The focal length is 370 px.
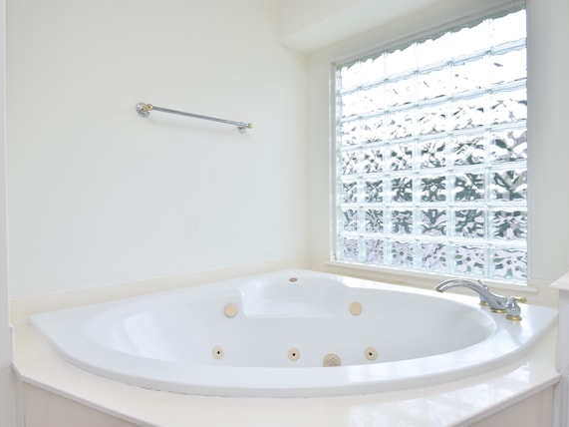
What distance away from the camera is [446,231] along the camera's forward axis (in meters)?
1.84

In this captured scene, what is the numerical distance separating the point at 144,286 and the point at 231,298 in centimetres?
40

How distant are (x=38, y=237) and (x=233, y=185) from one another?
940 millimetres

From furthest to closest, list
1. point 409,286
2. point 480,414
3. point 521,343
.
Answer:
point 409,286
point 521,343
point 480,414

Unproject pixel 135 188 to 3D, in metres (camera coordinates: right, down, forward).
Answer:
(-0.67, -0.11, 1.71)

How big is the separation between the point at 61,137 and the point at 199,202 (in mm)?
665

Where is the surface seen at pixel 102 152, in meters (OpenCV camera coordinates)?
(-0.77, -0.26, 1.61)

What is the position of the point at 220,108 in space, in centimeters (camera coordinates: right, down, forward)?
(-34, -56, 202)

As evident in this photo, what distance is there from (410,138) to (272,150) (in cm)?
81

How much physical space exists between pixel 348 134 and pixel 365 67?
1.31ft

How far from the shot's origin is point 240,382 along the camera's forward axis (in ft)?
2.71

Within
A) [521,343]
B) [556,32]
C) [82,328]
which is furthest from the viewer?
[556,32]

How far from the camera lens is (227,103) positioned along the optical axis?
2052mm

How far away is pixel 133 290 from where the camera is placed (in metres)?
1.71

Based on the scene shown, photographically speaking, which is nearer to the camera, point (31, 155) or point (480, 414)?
point (480, 414)

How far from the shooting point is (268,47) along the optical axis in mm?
2266

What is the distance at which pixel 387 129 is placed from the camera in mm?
2092

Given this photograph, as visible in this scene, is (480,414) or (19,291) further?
(19,291)

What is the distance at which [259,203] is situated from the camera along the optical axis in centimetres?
222

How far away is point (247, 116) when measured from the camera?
2.15 meters

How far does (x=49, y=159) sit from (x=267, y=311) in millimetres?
1145

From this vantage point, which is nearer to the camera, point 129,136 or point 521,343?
point 521,343

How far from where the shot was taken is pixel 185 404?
2.58 feet
